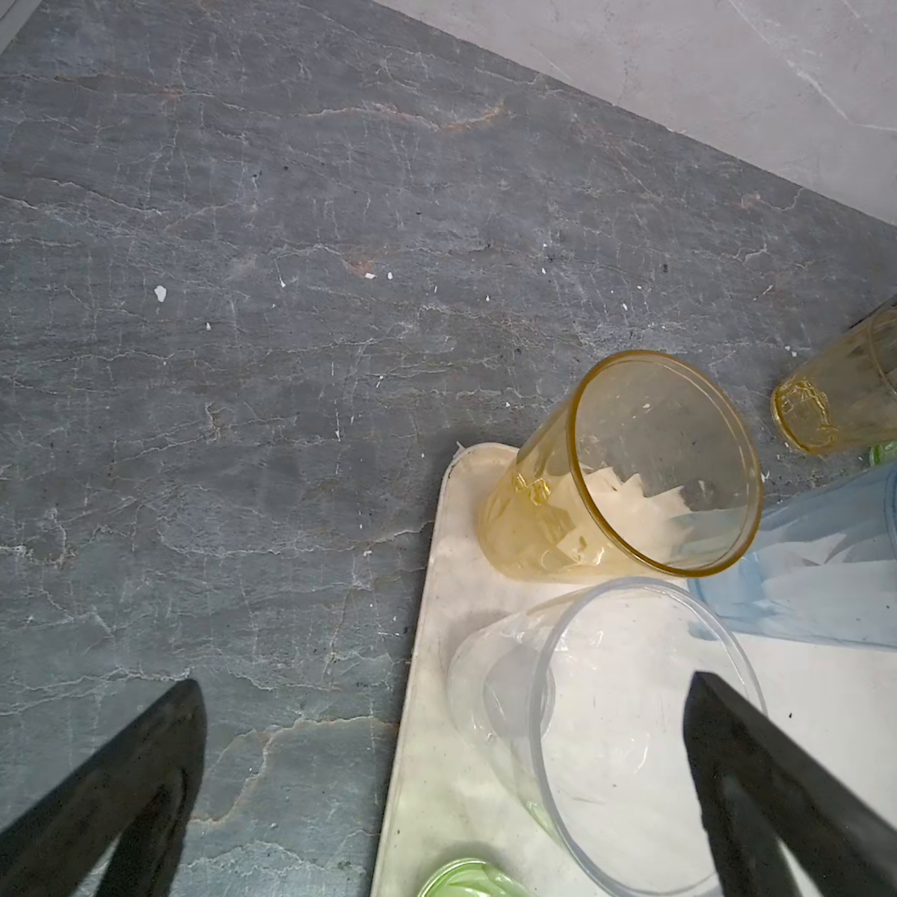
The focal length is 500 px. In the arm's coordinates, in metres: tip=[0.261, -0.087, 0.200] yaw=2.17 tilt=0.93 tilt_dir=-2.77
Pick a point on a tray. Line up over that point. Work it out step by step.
Tray: pixel (860, 705)
Spot straight below the gripper: (346, 688)
Error right in the picture: about 0.339 m
Error up in the picture: about -0.014 m
Picture right, in the arm's axes = (cos(yaw), sin(yaw)) = (cos(2.17), sin(2.17)) = (-0.564, 0.826)
Picture up, in the arm's axes = (-sin(yaw), cos(yaw)) = (-0.826, -0.564)
Move = error right * picture right + error up * picture up = 0.339 * (-0.564, 0.826) + (-0.014) * (-0.826, -0.564) = (-0.180, 0.288) m
Goal = tip + move = (0.261, -0.087) + (-0.180, 0.288) = (0.081, 0.201) m
Length of the move = sqrt((-0.180)^2 + 0.288^2) = 0.340 m
Lined up to begin with (within 0.02 m)? 0.340 >= 0.02, so no
